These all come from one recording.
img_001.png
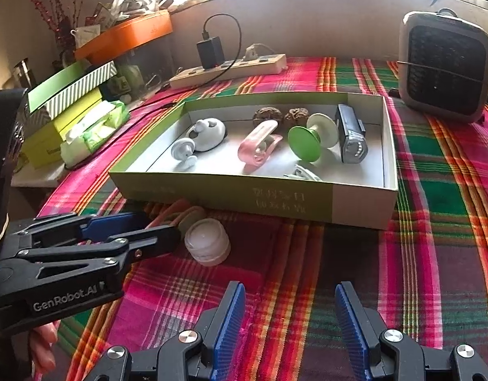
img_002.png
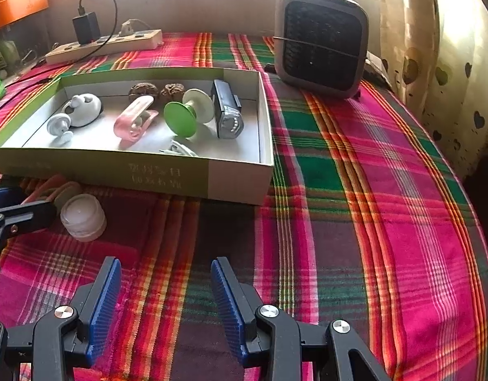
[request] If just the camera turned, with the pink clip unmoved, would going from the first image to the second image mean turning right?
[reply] yes
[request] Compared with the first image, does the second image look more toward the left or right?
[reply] right
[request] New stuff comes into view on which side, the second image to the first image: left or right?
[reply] left
